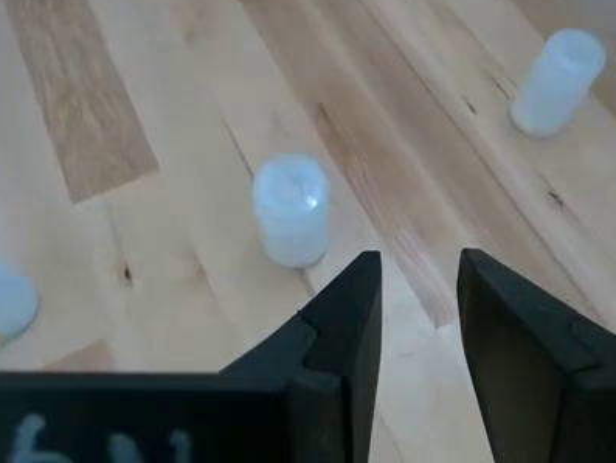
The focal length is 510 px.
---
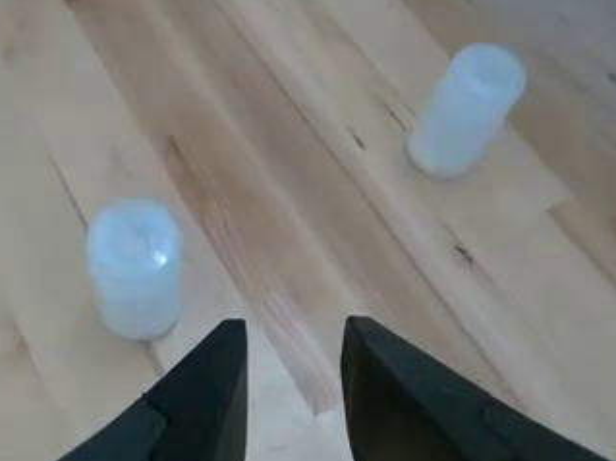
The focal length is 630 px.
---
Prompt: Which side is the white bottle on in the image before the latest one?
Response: right

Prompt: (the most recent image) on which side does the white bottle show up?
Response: right

